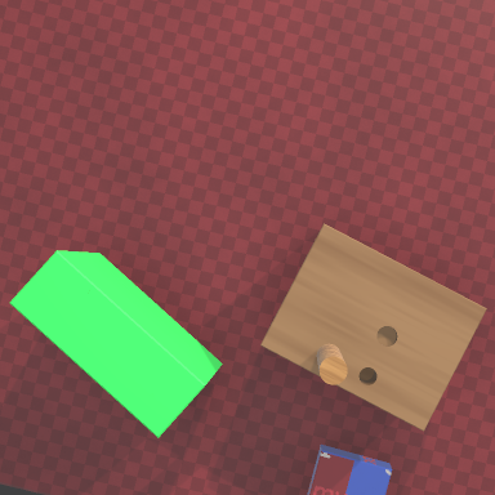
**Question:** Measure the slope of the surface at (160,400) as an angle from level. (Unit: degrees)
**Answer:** about 0°

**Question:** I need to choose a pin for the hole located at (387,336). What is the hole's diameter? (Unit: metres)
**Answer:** about 0.011 m

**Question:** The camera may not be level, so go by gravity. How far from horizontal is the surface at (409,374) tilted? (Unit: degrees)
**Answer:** about 0°

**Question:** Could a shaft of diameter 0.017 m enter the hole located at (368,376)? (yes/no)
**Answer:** no

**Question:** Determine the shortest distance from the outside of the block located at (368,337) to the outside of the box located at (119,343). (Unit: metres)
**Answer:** about 0.032 m

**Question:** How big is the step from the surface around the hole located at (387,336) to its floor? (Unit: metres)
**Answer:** about 0.004 m

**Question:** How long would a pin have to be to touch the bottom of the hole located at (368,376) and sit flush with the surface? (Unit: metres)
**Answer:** about 0.016 m

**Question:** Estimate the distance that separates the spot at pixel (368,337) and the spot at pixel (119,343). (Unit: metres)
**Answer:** about 0.129 m

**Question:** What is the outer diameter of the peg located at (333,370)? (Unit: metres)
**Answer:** about 0.013 m

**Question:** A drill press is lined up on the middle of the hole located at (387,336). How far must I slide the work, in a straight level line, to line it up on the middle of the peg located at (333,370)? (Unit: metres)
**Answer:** about 0.033 m

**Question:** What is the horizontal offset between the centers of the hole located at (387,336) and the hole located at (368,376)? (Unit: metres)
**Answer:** about 0.024 m

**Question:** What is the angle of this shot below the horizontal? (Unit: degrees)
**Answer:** about 85°

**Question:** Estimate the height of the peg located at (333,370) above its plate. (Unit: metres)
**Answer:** about 0.051 m

